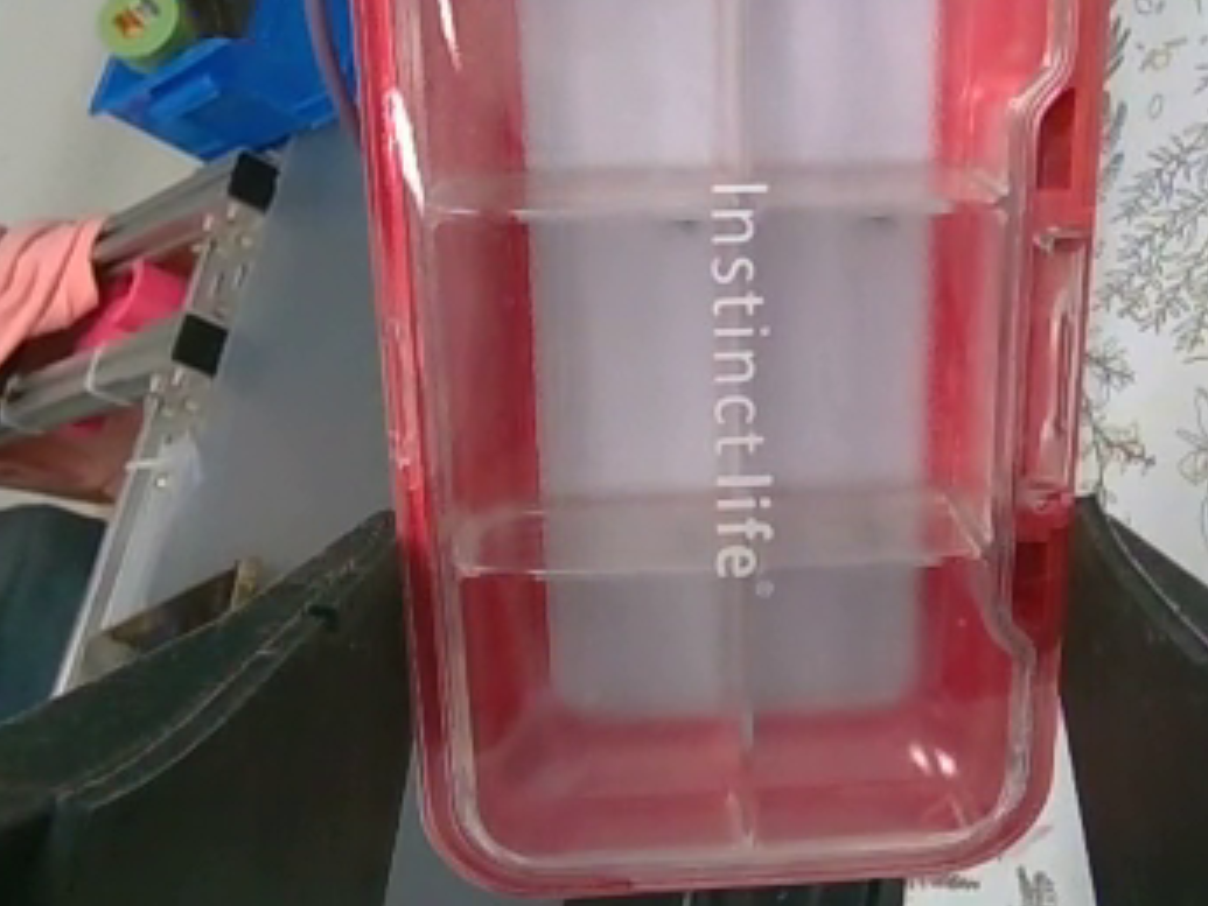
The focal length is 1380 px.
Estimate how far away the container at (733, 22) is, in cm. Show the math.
True span ≈ 6.5 cm
Edges: (383, 316), (1080, 316)
Apparent span = 1080 − 383 = 697 px
Distance from the camera = focal length × true span ÷ apparent span = 1380 × 6.5 ÷ 697 = 12.9 cm
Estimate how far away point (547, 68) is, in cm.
12.6
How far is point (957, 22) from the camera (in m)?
0.130
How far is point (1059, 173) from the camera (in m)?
0.128
